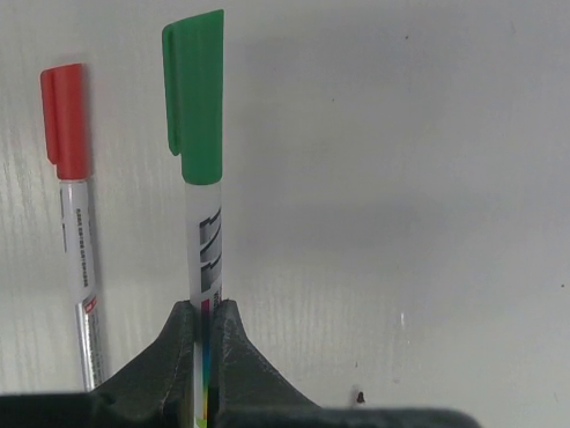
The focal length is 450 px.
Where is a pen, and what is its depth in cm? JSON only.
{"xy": [61, 85], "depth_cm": 15.5}
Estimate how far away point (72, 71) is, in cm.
15.7
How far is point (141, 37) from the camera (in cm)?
16.6
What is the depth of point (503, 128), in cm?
19.7
